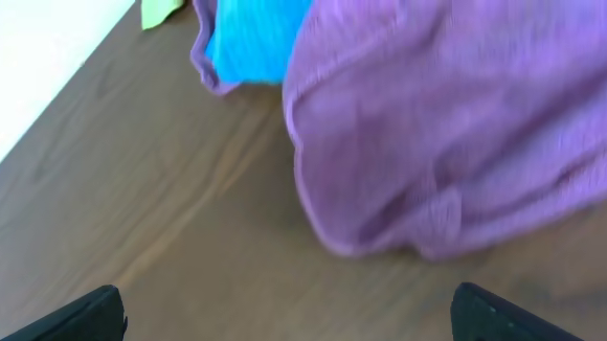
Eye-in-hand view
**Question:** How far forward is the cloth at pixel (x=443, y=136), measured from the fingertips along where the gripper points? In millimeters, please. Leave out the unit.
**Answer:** 114

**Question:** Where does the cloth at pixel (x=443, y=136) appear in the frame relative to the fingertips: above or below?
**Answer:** above

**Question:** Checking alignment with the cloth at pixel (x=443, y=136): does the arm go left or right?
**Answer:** right

